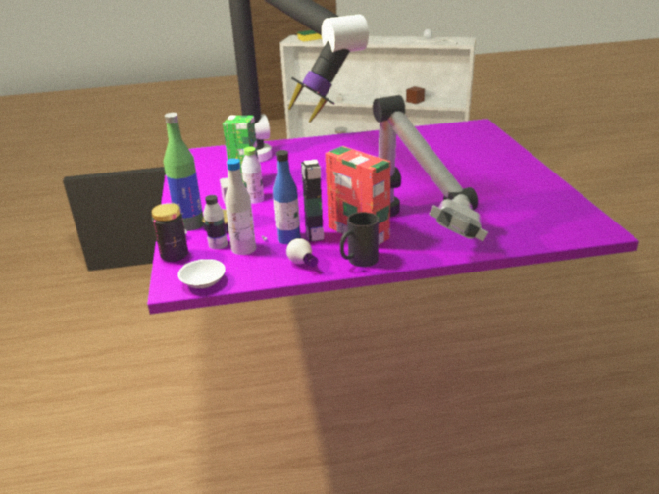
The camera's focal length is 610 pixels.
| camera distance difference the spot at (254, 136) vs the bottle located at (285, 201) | 0.30 meters |
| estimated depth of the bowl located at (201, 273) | 1.40 meters |
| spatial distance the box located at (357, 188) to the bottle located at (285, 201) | 0.17 meters |
